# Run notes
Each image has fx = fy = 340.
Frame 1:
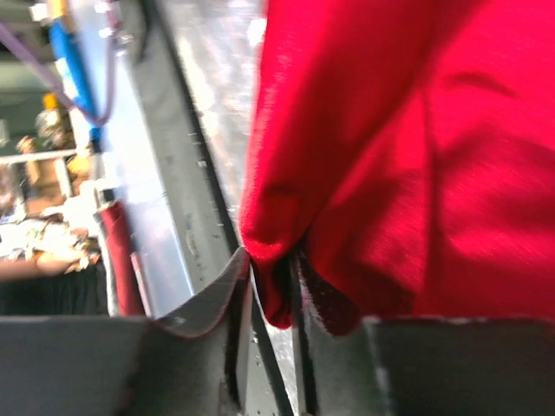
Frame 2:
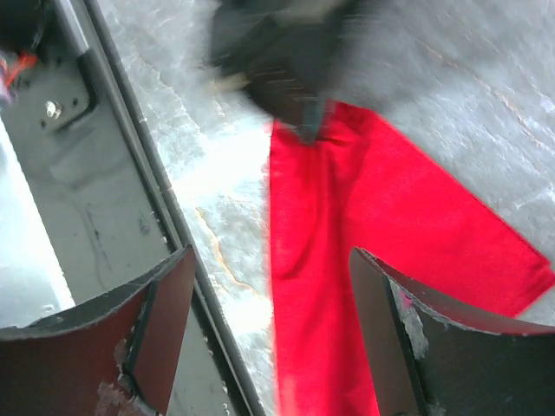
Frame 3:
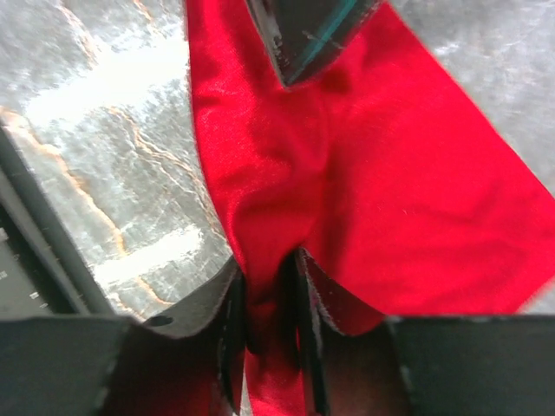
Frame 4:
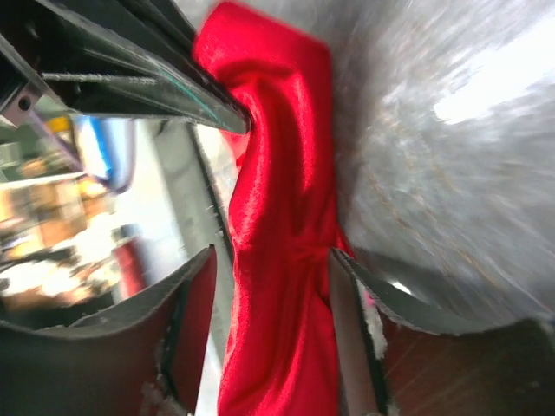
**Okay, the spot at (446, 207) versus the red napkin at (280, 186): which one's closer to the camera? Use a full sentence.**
Out of the spot at (446, 207) and the red napkin at (280, 186), closest to the camera is the spot at (446, 207).

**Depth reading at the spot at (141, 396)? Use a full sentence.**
Along the camera's viewing axis, the spot at (141, 396) is 6.8 cm out.

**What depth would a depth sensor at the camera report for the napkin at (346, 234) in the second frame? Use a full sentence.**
Seen from the camera, the napkin at (346, 234) in the second frame lies at a depth of 24.8 cm.

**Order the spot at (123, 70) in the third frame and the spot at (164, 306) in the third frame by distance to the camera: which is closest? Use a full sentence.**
Comparing the spot at (123, 70) in the third frame and the spot at (164, 306) in the third frame, the smaller distance from the camera belongs to the spot at (123, 70) in the third frame.

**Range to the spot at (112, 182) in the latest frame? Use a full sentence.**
From the lens, the spot at (112, 182) in the latest frame is about 74.6 cm away.

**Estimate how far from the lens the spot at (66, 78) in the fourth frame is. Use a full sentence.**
The spot at (66, 78) in the fourth frame sits 12.8 cm from the camera.

